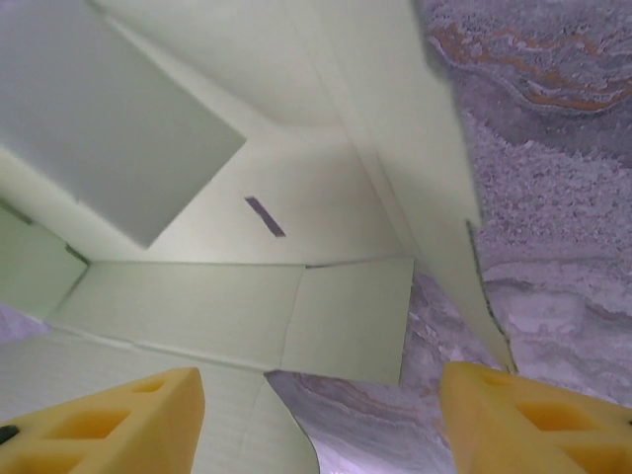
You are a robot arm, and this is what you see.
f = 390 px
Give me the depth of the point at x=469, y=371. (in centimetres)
8.3 centimetres

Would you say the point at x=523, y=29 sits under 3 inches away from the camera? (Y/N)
N

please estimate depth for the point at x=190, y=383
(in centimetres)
8.7 centimetres

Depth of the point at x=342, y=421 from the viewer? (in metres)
0.181 metres

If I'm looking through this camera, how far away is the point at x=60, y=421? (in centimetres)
6.7 centimetres

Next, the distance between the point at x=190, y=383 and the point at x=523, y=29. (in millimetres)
177 millimetres

